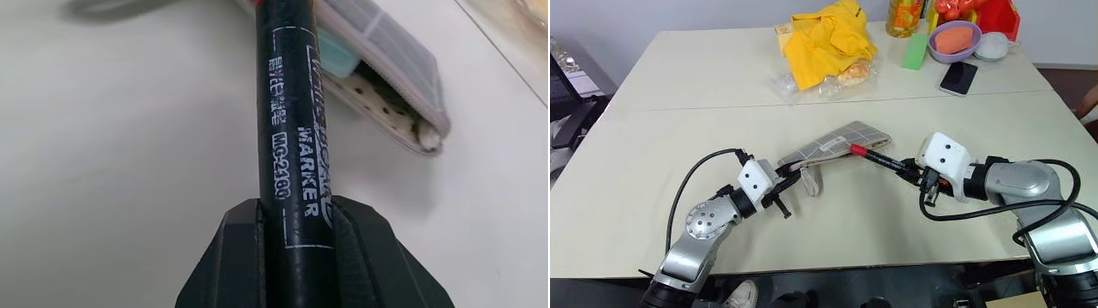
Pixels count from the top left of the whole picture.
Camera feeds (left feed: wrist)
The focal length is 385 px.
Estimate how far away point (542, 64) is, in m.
0.30
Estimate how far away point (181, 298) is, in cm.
6.4
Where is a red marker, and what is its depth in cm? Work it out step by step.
Location: (291, 145)
Endpoints: (259, 149), (328, 146)
Apparent span = √((328 - 259)² + (149 - 146)²) = 69 px
Physical span ≈ 1.7 cm
Distance from the camera = focal length × physical span / apparent span = 385 × 1.7 / 69 = 9.5 cm
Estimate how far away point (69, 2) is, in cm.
19.1
